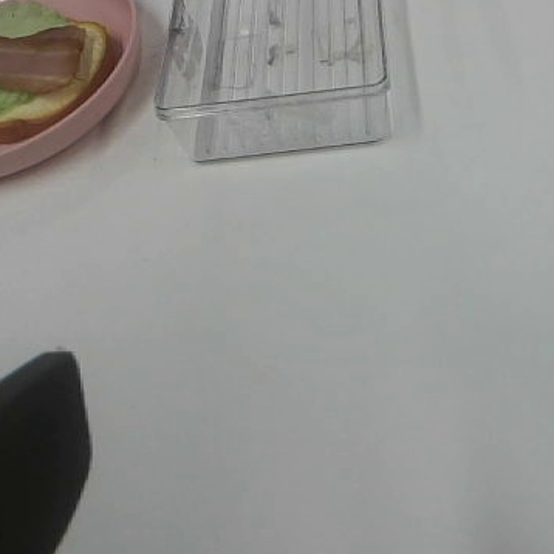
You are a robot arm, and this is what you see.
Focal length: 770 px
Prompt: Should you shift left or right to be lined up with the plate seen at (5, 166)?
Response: Left

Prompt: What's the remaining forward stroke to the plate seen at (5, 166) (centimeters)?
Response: 33.2 centimeters

